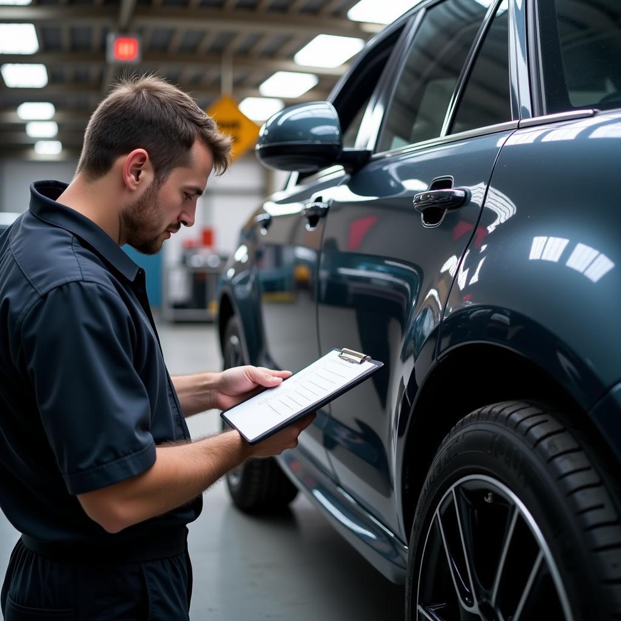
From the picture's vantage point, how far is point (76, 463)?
3.79 ft

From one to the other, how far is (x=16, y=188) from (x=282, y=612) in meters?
20.1

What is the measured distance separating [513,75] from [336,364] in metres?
0.66

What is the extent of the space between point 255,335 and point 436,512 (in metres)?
1.62

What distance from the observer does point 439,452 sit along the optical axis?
1345mm

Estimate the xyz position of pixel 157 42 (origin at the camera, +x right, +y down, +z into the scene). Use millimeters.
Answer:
(-2345, -4125, 12070)

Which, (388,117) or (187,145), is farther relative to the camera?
(388,117)

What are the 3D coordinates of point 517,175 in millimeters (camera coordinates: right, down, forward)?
(334, -218, 1268)

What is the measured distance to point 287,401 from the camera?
152 centimetres

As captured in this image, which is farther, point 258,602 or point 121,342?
point 258,602

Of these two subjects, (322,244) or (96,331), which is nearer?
(96,331)

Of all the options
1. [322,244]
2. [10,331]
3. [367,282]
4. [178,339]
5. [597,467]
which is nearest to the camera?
[597,467]

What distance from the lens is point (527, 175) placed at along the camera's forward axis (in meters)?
1.24

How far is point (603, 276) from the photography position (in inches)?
39.6

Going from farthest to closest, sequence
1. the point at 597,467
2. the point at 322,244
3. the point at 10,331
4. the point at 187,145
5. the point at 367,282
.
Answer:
the point at 322,244
the point at 367,282
the point at 187,145
the point at 10,331
the point at 597,467

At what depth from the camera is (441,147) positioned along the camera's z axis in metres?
1.67

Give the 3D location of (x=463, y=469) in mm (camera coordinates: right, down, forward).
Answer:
(242, 251, 1244)

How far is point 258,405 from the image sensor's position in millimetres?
1595

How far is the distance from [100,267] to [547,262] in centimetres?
70

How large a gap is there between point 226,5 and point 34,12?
2405mm

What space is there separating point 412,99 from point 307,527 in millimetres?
1756

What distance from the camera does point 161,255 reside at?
1691 cm

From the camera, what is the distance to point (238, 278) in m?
3.11
